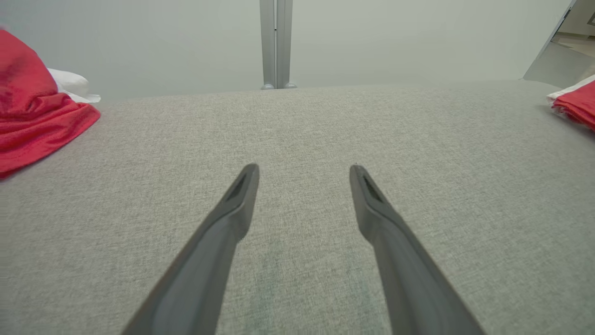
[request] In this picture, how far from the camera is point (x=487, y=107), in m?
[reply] Approx. 0.320 m.
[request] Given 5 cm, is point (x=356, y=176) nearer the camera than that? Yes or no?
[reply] No.
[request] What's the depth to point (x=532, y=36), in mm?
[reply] Approx. 742 mm.
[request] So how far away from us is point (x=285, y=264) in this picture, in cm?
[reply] Approx. 13.8 cm.
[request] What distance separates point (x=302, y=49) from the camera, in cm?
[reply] Approx. 59.6 cm.
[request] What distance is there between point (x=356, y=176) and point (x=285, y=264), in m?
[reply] Approx. 0.077 m.
